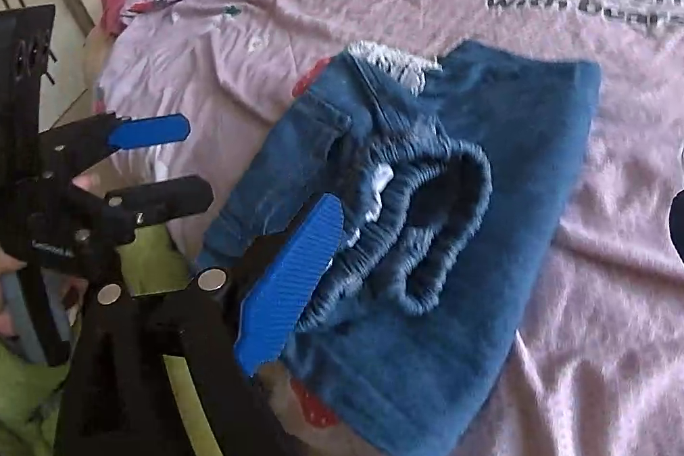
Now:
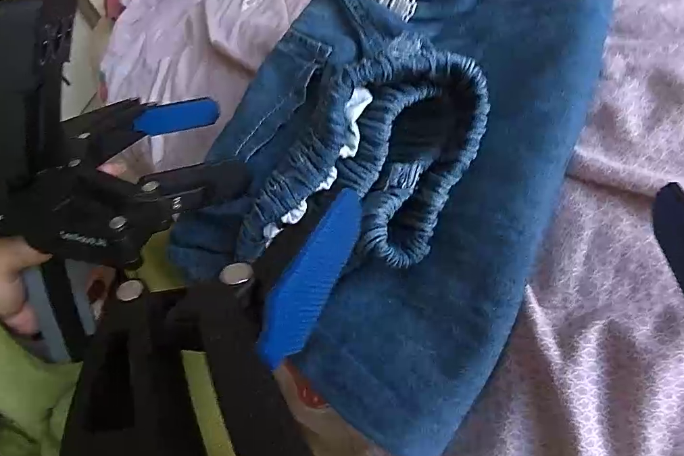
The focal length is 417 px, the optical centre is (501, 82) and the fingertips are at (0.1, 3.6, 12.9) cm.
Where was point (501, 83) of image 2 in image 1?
[501, 165]
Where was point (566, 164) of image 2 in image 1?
[552, 234]
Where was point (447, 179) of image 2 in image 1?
[455, 244]
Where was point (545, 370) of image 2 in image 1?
[529, 398]
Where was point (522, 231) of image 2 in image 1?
[514, 288]
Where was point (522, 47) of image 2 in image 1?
[519, 133]
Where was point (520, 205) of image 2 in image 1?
[513, 267]
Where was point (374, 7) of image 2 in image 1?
[388, 82]
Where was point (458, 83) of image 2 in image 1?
[467, 165]
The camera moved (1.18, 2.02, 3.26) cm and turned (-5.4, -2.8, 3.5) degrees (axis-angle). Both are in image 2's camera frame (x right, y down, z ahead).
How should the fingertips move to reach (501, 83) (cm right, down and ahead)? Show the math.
Match in image 1: (501, 165)
Lens distortion: small
With the camera's turn undone = (501, 165) rotated by (5.4, 2.8, -3.5) degrees = (525, 124)
Parallax in y = 124 - 83 = 41 px
Pixels from centre = 124 - 82 = 42 px
Depth = (focal length · move down - pixels from centre · move ahead) / parallax = (417 · 2.02 - 42 · 3.26) / 41 = (842.34 - 136.92) / 41 = 705.42 / 41 = 17.2 cm
Right of the camera = (x - centre x) · depth / focal length = (501 - 501) · 17.2 / 417 = 0.0 cm
Down from the camera = (y - centre y) · depth / focal length = (83 - 82) · 17.2 / 417 = 0.0 cm
Offset = (right, down, depth) - fingertips = (0.0, 0.0, 17.2) - (0.1, 3.6, 12.9) = (-0.1, -3.6, 4.3) cm
If I closed now, would that point be between the fingertips? no
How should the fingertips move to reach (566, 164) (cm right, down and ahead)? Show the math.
Match in image 1: (552, 234)
Lens distortion: too large to triangulate
Depth ≈ 15.7 cm
Right of the camera = (x - centre x) · depth / focal length = (566 - 501) · 15.7 / 417 = 2.4 cm
Down from the camera = (y - centre y) · depth / focal length = (164 - 82) · 15.7 / 417 = 3.1 cm
Offset = (right, down, depth) - fingertips = (2.4, 3.1, 15.7) - (0.1, 3.6, 12.9) = (2.3, -0.5, 2.8) cm
If I closed now, would that point be between the fingertips? no
